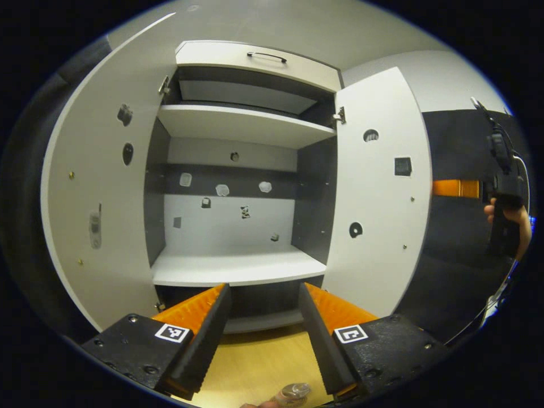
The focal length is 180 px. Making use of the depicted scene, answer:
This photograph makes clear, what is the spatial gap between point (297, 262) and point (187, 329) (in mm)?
483

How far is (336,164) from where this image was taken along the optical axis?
487 mm

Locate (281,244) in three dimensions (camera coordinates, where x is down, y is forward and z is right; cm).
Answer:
(18.4, 70.8, 3.8)

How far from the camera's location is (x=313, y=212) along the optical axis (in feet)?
1.936

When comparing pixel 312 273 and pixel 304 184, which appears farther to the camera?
pixel 304 184

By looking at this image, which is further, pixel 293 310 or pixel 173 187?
pixel 173 187

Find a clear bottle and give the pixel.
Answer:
[293, 392]

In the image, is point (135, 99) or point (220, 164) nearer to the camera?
point (135, 99)

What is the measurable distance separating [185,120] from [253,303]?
2.131 ft

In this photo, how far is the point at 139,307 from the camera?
19.7cm

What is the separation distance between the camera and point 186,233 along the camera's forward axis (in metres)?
0.606

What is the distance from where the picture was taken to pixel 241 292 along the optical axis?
56.5 centimetres

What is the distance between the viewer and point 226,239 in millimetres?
663

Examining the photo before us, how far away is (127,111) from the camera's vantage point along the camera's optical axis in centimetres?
16.1

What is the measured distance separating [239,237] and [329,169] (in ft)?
1.411

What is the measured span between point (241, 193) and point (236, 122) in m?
0.306

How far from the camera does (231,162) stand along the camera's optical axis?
63.3cm

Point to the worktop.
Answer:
(259, 362)

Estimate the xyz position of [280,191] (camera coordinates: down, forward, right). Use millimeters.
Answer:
(-57, 713, 33)
